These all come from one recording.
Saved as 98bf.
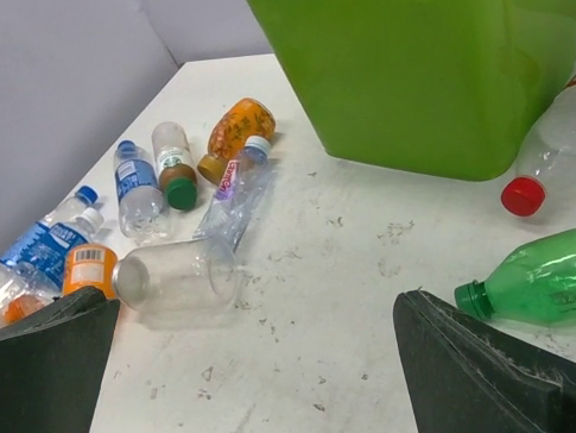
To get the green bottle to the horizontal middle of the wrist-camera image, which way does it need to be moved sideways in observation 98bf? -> left
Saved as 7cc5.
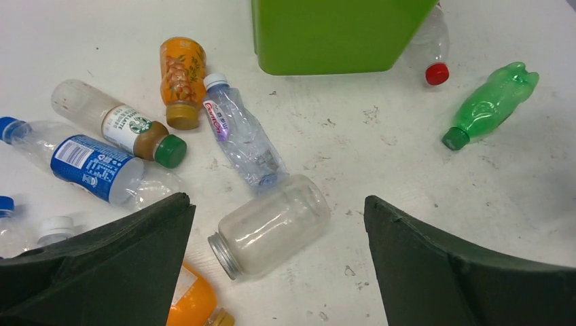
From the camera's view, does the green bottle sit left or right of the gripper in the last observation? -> right
